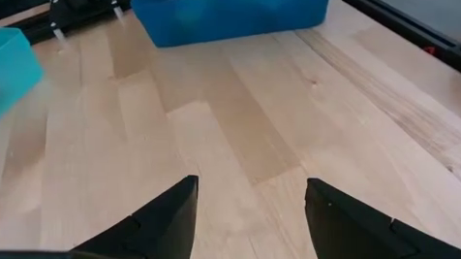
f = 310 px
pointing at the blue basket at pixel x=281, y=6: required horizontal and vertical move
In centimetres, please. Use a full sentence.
The alignment correction needed for the blue basket at pixel x=281, y=6 in the gripper's own frame is 6.4 centimeters to the right and 7.4 centimeters up.
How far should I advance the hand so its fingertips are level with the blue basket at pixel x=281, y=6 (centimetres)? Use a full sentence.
To be level with the blue basket at pixel x=281, y=6, the gripper must still advance 32.5 centimeters.
